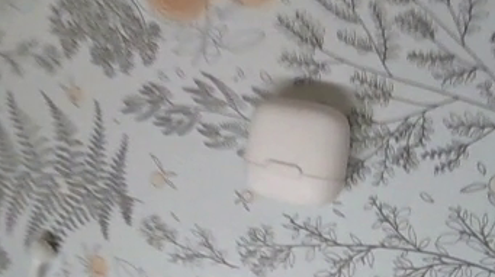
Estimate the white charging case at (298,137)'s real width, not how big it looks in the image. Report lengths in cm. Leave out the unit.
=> 4.3
